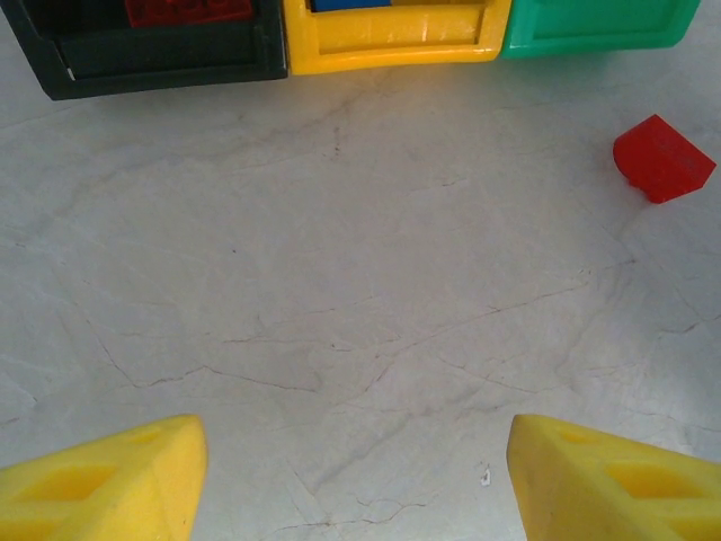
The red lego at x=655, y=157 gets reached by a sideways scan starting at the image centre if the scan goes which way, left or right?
Right
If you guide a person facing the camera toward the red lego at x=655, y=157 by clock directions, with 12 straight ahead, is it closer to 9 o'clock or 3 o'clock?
9 o'clock
